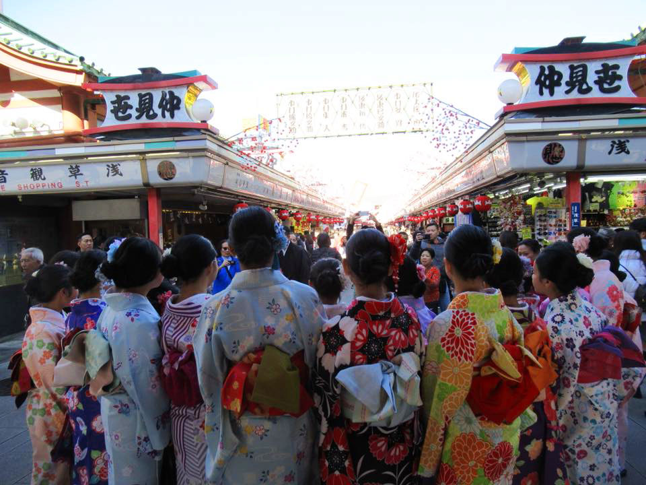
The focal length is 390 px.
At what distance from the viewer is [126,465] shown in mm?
2047

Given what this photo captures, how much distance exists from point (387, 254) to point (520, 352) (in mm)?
745

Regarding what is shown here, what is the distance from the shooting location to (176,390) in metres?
1.96

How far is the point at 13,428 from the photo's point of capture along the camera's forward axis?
3.91m

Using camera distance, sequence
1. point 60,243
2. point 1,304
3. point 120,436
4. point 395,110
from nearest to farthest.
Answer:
point 120,436 → point 1,304 → point 60,243 → point 395,110

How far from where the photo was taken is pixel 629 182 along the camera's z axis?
9.10 meters

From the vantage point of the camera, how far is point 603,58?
684 centimetres

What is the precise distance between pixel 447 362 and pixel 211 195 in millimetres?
8259

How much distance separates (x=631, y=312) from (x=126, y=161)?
304 inches

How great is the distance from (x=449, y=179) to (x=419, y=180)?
11169 millimetres

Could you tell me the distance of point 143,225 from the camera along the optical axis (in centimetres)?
954

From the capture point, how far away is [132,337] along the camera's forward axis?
206 centimetres

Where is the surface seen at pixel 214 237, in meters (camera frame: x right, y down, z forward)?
(-4.08, -0.19, 14.75)

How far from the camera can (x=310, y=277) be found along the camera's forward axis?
304 cm

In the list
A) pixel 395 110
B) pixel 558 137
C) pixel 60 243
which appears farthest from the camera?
pixel 395 110

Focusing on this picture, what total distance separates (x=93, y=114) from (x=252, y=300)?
34.0 feet

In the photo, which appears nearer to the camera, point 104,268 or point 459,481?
point 459,481

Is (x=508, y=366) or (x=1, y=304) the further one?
(x=1, y=304)

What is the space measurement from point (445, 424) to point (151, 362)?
1.50m

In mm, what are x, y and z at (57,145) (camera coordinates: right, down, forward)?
(-5157, -1876, 7625)

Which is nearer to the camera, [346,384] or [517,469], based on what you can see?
[346,384]

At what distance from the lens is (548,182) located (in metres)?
8.48

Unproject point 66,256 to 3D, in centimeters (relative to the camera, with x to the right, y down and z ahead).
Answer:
(-246, 14, 378)
